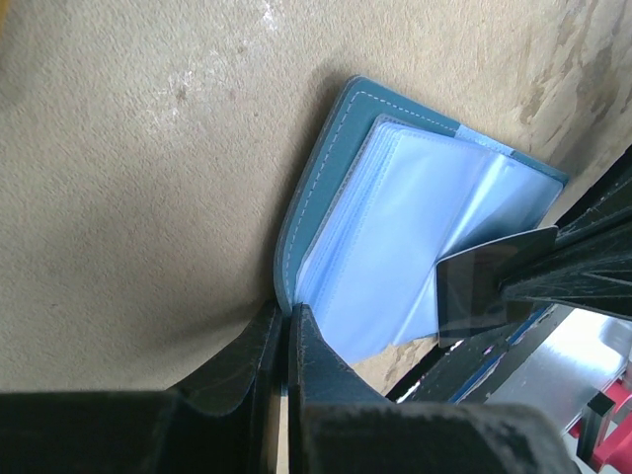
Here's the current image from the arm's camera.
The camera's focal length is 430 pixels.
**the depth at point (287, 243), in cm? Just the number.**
12.8

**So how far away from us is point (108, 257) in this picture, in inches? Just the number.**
4.2

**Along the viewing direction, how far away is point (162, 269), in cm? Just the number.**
11.7

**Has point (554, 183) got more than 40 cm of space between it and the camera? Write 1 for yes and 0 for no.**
0

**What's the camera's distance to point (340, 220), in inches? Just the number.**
5.3

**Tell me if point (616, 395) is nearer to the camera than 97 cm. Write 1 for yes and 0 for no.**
1

